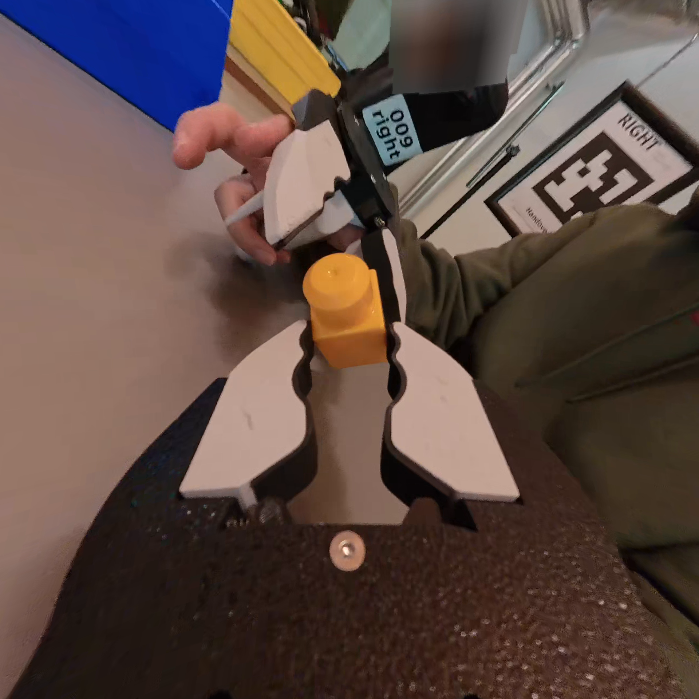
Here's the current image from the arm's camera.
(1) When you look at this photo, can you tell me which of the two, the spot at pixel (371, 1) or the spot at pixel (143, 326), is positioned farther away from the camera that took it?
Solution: I'd go with the spot at pixel (371, 1).
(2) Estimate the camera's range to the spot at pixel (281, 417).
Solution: The camera is 79 mm from the spot at pixel (281, 417).
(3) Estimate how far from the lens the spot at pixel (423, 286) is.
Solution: The camera is 371 mm from the spot at pixel (423, 286).
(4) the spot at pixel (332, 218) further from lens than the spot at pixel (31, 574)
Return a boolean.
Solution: True
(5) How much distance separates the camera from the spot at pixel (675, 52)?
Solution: I'd estimate 2319 mm.
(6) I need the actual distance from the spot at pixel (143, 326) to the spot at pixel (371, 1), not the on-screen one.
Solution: My estimate is 6984 mm.
